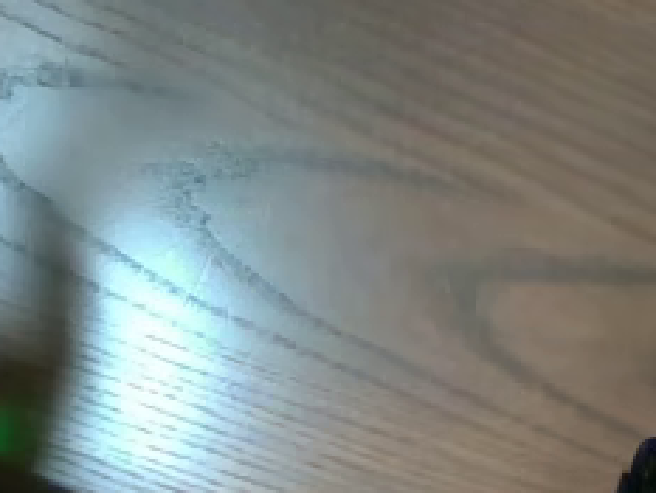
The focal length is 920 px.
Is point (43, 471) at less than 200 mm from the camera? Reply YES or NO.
NO.
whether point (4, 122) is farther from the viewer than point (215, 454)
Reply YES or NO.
NO.
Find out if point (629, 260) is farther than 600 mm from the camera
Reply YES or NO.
NO.
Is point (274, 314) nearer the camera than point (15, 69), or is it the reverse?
point (15, 69)
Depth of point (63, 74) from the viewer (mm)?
306
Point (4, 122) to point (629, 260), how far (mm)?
237
